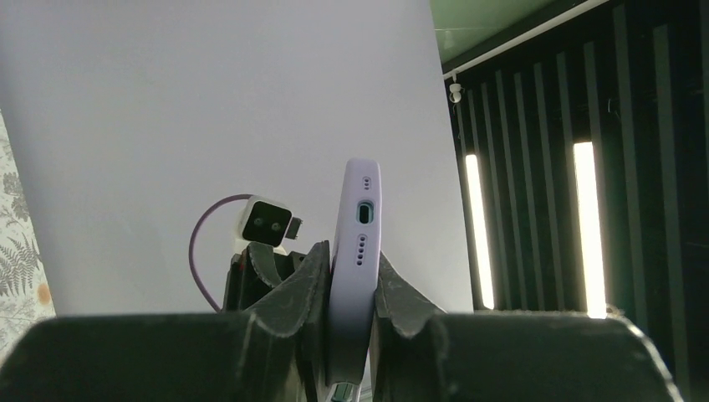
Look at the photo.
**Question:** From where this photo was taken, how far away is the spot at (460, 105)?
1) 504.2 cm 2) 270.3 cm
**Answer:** 2

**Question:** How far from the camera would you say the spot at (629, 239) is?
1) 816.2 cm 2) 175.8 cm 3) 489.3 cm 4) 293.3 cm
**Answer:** 2

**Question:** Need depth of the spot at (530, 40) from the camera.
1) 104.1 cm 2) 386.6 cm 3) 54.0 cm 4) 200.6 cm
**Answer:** 4

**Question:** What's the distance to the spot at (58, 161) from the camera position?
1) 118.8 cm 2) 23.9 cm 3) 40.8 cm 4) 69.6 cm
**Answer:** 4

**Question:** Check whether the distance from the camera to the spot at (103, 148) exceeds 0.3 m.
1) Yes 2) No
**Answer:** 1

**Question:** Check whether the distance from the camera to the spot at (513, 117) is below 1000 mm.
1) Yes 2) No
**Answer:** 2

